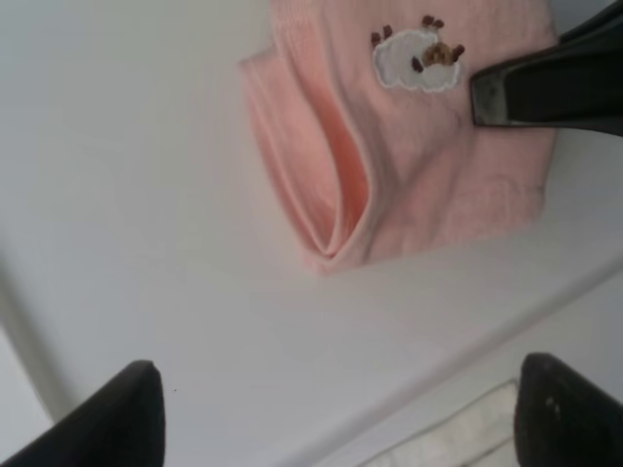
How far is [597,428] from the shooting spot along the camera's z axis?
8.2 cm

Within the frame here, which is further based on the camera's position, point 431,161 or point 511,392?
point 511,392

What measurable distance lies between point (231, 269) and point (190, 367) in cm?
5.0

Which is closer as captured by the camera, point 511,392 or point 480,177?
point 480,177

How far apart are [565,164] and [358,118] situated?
6.84 inches

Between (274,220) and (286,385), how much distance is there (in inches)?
3.25

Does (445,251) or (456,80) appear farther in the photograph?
(445,251)

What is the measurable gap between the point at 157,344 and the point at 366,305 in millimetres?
107

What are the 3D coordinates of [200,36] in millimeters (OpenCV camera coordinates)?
(-54, -95, 292)

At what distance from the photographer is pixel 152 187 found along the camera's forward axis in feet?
0.92

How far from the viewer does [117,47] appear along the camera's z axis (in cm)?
28.0

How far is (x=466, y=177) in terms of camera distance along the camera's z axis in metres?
0.25

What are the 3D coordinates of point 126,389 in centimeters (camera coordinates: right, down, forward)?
(-2.9, 2.5, 9.5)

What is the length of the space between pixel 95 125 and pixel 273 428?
168 millimetres

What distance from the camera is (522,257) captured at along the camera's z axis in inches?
13.34

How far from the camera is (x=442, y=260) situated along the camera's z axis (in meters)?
0.33

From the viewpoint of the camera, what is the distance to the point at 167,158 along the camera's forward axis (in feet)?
0.93

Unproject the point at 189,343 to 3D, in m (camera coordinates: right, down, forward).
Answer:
(-0.058, 0.054, 0.282)

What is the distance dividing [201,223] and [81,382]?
9.0 cm

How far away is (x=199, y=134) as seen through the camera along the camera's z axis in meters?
0.29

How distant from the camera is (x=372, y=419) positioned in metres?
0.31
